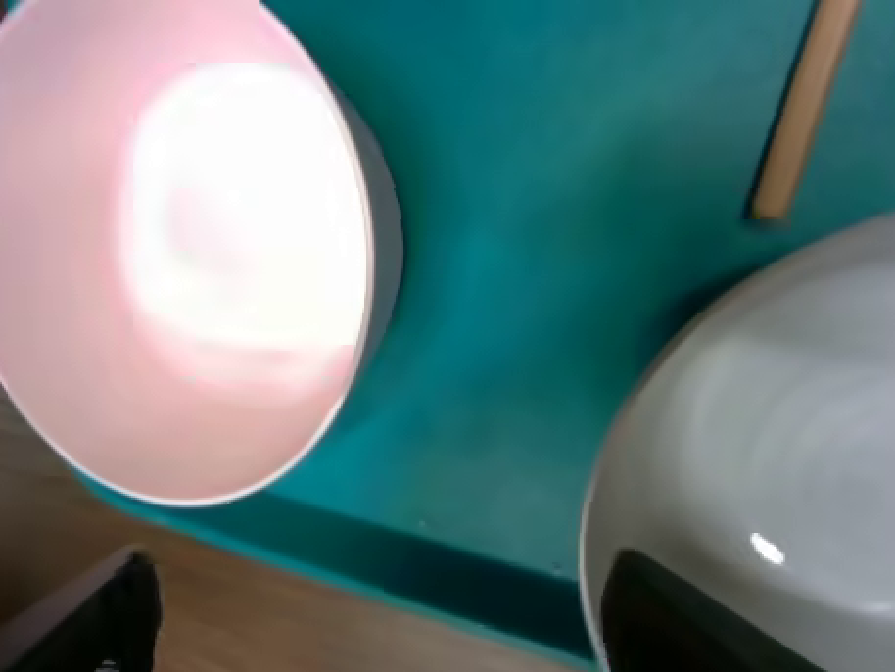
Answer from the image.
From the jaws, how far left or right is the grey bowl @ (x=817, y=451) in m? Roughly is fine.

0.10 m to the right

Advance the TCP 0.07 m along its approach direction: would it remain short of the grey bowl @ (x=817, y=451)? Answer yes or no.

No

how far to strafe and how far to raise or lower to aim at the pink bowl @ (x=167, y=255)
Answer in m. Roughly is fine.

0.07 m to the left, then 0.02 m up

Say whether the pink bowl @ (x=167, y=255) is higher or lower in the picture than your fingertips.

Higher

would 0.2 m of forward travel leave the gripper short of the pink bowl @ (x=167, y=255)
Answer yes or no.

No

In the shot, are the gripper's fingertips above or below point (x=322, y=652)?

Above

